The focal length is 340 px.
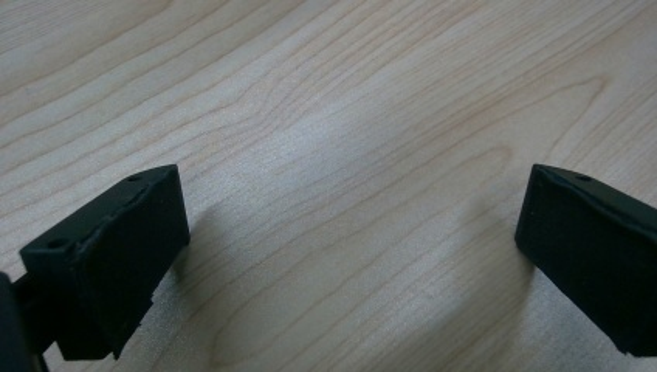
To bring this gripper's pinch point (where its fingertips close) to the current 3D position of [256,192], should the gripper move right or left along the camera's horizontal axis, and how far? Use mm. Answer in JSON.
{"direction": "left", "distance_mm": 32}

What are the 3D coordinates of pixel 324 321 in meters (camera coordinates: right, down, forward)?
(-0.001, 0.036, 0.089)

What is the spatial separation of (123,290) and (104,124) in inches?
2.75

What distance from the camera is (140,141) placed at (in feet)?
0.351

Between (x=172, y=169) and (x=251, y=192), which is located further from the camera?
(x=251, y=192)

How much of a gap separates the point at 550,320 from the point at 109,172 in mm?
134

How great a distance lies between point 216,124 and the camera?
0.361 feet

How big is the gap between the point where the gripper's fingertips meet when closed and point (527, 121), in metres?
0.062

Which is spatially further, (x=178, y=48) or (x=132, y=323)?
(x=178, y=48)

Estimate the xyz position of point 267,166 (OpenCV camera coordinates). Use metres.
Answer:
(-0.019, -0.006, 0.105)

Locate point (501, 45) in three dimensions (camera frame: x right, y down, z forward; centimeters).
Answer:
(6.5, -5.3, 12.6)

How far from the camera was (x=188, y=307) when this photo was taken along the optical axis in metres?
0.090

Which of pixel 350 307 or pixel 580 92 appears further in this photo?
pixel 580 92

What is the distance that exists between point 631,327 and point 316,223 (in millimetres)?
71

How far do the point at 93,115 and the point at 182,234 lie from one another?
0.057 m

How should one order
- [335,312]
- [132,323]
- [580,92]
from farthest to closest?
[580,92]
[335,312]
[132,323]

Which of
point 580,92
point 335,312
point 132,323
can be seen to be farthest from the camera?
point 580,92

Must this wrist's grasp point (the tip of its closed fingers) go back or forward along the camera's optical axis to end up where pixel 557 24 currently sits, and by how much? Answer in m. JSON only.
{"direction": "forward", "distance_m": 0.019}

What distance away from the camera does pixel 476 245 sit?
0.319 ft

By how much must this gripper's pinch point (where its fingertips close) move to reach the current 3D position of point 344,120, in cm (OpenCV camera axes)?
(-0.5, -2.4, 0.0)

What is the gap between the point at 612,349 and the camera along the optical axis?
87 millimetres

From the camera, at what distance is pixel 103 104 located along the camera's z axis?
0.367ft

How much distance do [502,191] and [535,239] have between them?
2.6 cm

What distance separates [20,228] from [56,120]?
3.6 cm

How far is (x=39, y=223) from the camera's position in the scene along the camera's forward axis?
9.7cm

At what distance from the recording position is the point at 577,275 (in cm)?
7.1

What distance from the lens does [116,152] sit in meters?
0.106
